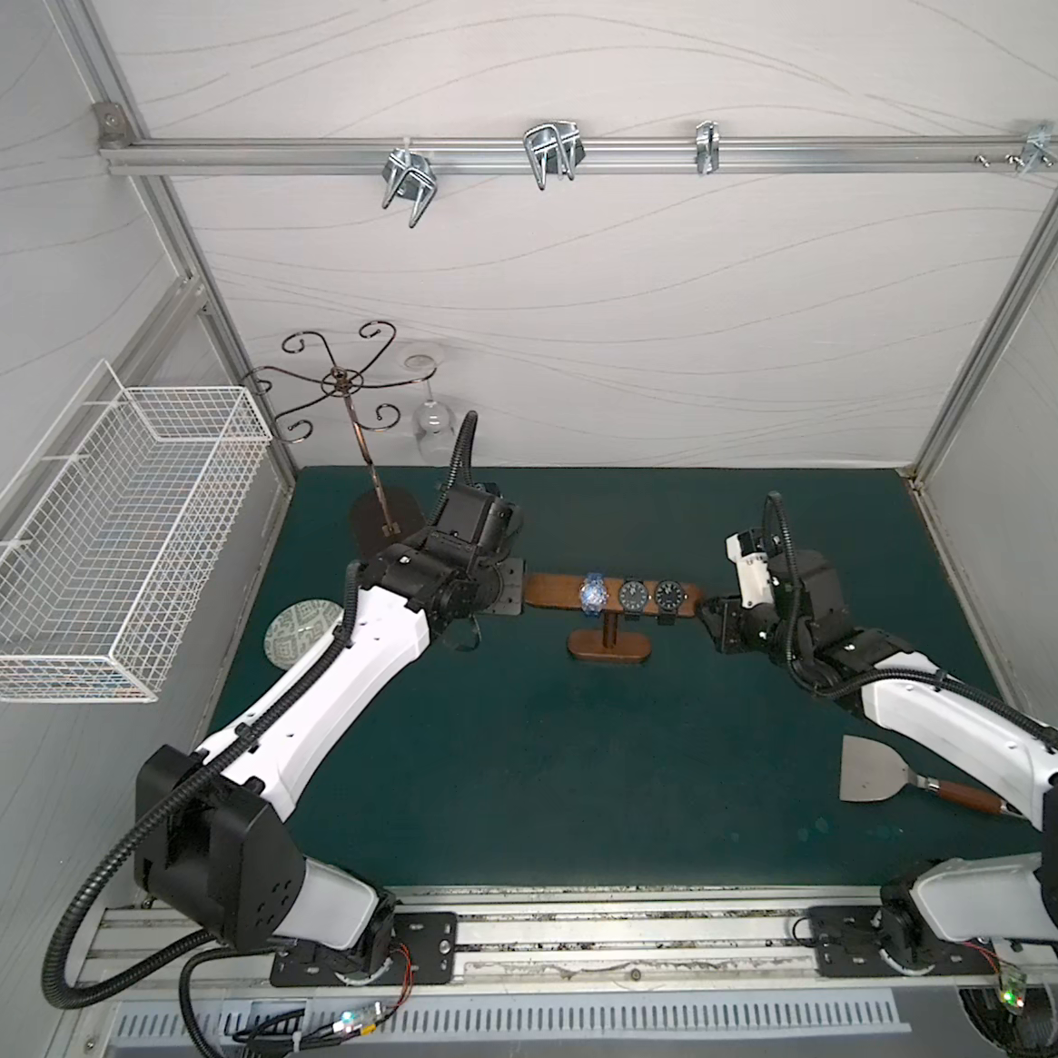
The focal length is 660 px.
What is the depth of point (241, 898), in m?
0.414
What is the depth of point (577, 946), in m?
0.764
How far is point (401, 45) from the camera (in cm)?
74.8
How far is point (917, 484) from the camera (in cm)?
126.2
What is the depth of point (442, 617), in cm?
57.4
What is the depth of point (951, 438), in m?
1.186
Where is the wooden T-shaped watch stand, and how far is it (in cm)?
(541, 589), 89.2 cm
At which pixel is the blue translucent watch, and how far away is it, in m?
(593, 595), 0.870 m
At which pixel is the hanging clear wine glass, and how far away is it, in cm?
(435, 423), 99.2 cm
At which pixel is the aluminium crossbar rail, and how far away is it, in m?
(143, 137), 0.811 m
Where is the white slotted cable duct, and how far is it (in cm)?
(213, 1023), 71.2 cm
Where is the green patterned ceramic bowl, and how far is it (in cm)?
(295, 627), 99.2 cm
